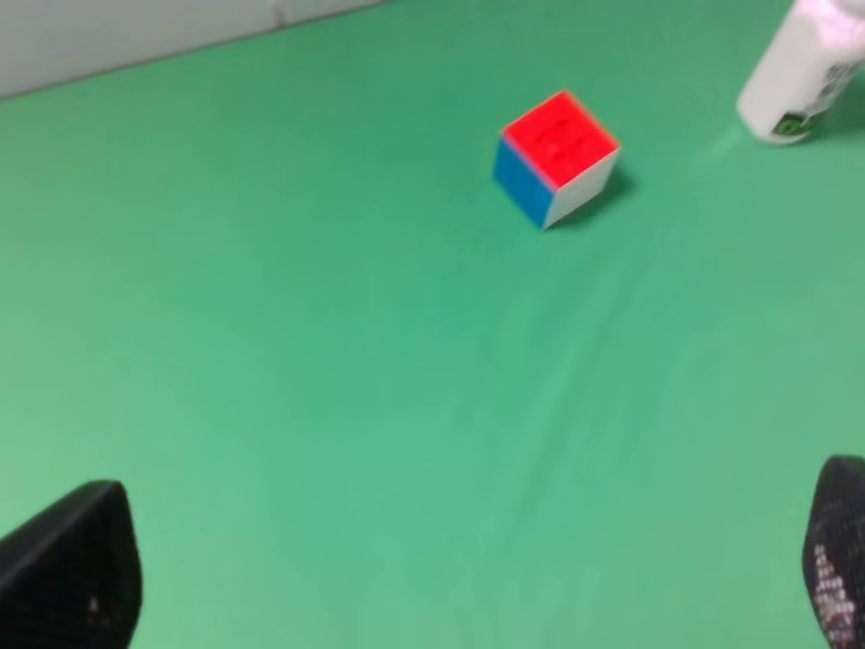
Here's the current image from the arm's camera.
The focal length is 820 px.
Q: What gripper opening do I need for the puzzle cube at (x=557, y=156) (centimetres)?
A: 7.5 cm
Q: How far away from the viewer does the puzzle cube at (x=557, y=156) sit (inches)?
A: 20.9 in
